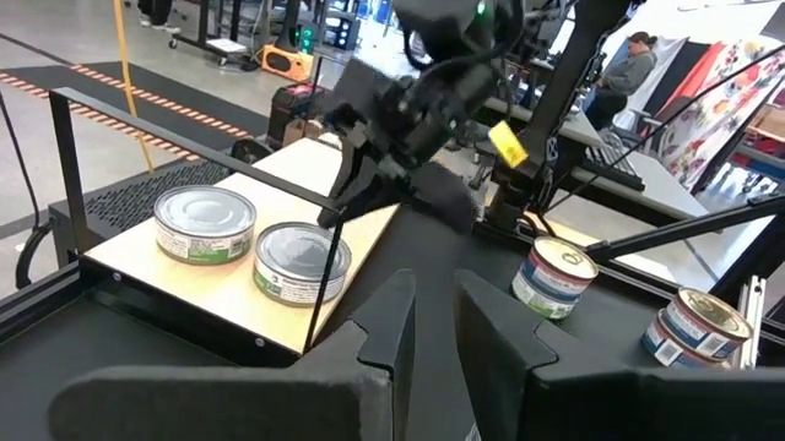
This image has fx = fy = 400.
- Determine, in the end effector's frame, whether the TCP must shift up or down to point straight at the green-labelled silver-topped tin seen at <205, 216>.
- Down.
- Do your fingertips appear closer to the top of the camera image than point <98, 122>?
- No.
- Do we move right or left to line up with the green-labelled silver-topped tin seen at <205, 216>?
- Left.
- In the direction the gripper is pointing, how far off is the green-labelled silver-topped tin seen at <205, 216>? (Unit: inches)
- 9.4 in.
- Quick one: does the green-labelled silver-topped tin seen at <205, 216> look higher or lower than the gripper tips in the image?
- Higher.
